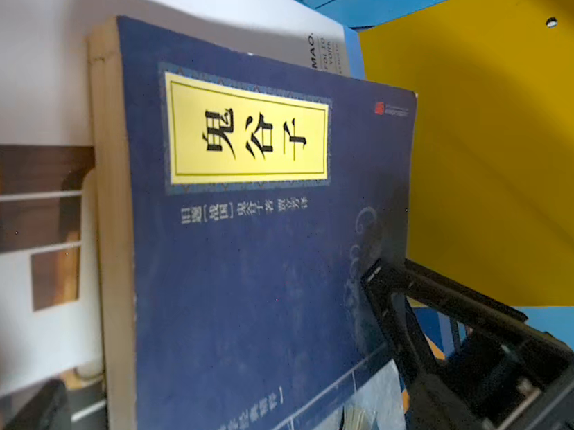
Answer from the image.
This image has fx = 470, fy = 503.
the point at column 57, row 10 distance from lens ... 4.5 inches
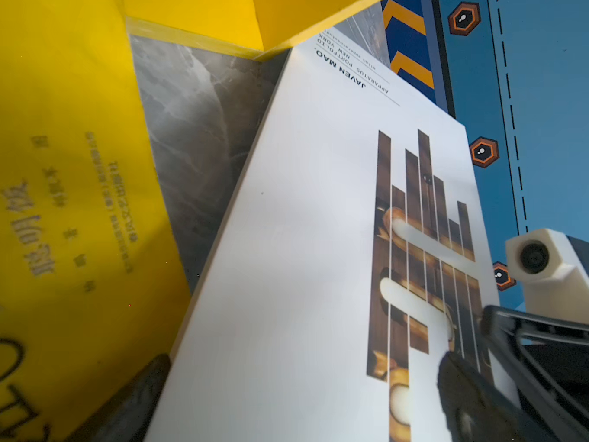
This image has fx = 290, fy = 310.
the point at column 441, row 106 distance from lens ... 18.5 inches
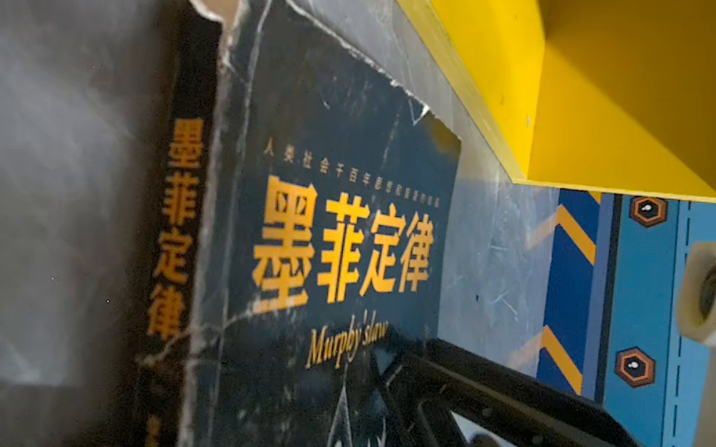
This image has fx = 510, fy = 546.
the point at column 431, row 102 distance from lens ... 9.4 inches
